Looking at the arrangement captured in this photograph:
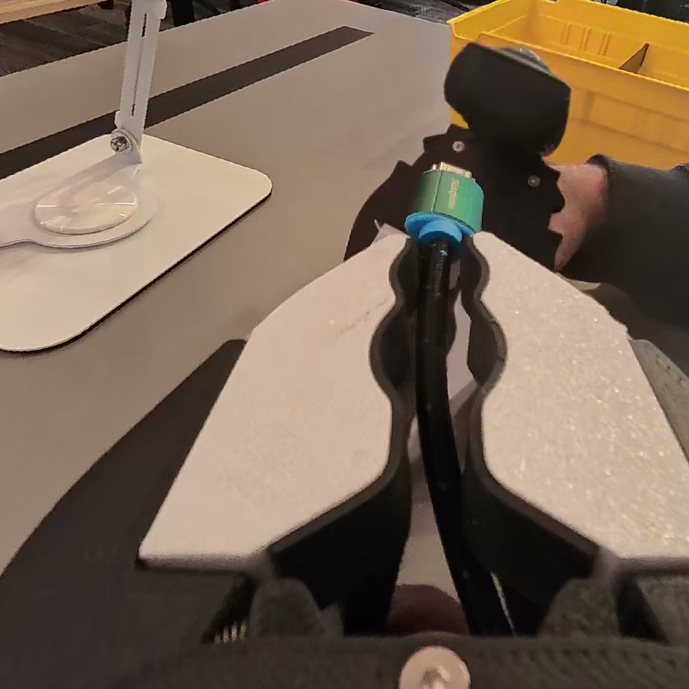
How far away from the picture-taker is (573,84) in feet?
1.43

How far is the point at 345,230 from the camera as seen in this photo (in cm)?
42.8

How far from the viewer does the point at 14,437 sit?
0.30 m

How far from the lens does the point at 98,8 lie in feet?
9.58

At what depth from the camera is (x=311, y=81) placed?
626 mm

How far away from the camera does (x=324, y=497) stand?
0.07 metres

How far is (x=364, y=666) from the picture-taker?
0.05m

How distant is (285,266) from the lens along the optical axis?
0.40 metres

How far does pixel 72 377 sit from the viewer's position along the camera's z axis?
0.33m

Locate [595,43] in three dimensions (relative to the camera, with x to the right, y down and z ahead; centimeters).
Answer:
(28.1, -33.8, 57.8)

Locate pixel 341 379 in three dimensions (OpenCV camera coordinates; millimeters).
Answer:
(0, 5, 88)

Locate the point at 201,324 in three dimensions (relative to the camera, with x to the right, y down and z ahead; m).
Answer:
(-0.080, -0.014, 0.357)
